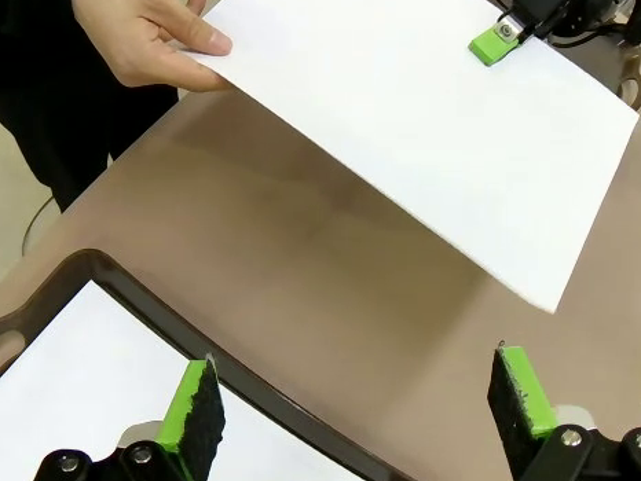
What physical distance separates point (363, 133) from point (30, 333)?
0.312 meters

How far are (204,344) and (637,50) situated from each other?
745mm

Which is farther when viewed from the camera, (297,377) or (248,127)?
(248,127)

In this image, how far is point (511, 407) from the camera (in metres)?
0.114

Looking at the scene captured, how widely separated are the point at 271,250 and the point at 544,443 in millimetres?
355

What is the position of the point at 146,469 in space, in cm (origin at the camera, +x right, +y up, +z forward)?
(-3.5, -4.5, 8.7)

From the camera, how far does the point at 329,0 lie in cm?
31.9

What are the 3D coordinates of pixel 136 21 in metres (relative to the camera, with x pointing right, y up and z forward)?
(-0.117, 0.138, 0.279)

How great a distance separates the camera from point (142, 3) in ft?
0.903

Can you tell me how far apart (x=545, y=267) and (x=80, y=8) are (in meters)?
0.343

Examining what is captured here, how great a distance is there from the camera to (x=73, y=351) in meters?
0.370

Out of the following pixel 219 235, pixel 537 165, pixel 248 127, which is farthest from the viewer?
pixel 248 127

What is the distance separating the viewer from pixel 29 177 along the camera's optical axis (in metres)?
1.414

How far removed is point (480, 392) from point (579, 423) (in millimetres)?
344

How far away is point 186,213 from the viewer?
43.6 centimetres

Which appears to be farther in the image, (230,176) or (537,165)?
(230,176)

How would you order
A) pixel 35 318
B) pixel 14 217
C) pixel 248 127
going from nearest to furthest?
pixel 35 318, pixel 248 127, pixel 14 217

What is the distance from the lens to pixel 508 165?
0.300m

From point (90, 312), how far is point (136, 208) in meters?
0.104

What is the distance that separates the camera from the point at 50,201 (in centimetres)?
140.1

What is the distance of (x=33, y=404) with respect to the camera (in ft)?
1.138

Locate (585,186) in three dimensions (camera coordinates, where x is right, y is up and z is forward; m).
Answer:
(0.180, 0.036, 0.303)

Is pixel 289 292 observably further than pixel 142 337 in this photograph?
Yes
